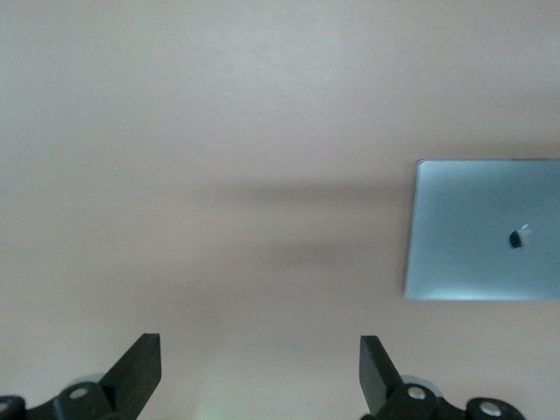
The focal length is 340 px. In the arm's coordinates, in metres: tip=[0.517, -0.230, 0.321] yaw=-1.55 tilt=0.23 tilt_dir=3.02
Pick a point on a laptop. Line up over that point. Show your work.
Laptop: at (486, 233)
Where the gripper would land: (282, 186)
Error right in the picture ≈ 0.289 m
Error up in the picture ≈ -0.070 m
Picture right, in the arm's axes = (cos(yaw), sin(yaw)) = (cos(-1.55), sin(-1.55)) = (0.021, -1.000)
Picture up, in the arm's axes = (-sin(yaw), cos(yaw)) = (1.000, 0.021)
Move = error right × picture right + error up × picture up = 0.289 × (0.021, -1.000) + (-0.070) × (1.000, 0.021) = (-0.064, -0.290) m
Target = tip + move = (0.517, -0.230) + (-0.064, -0.290) = (0.453, -0.520) m
Distance to move = √((-0.064)² + (-0.290)²) = 0.297 m
Lined up already (within 0.02 m)? 0.297 ≥ 0.02, so no
